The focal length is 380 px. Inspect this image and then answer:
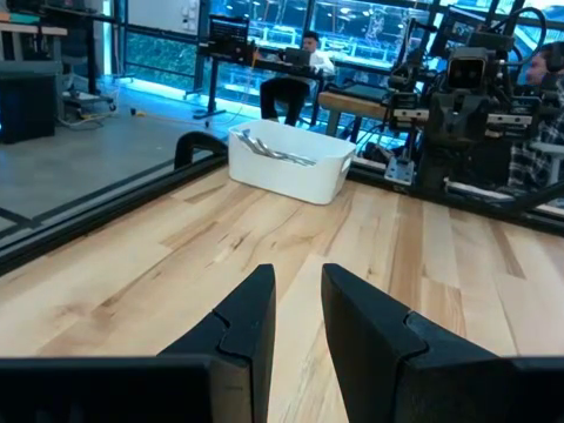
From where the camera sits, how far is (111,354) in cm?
27.4

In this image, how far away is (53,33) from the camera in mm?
3092

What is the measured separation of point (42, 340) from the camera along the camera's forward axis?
0.273 meters

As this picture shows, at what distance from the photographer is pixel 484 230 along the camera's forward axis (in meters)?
0.633

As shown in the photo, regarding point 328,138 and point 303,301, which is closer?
point 303,301

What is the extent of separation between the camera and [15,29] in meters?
2.843

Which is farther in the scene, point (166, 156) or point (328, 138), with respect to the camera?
point (166, 156)

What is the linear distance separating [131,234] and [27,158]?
112.16 inches

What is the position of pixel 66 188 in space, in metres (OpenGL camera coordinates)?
(-1.371, 0.146, -2.342)

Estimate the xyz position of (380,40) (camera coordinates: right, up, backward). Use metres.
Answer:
(1.061, 1.861, -4.198)

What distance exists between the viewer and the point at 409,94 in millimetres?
559

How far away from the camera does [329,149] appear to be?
2.237 feet

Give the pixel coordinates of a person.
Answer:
[558,87]

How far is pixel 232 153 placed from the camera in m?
0.622

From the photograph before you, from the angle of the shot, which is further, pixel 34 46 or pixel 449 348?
pixel 34 46

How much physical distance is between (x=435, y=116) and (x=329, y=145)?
19.7cm

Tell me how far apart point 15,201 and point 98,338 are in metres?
2.290

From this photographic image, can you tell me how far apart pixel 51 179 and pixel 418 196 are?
8.106 ft
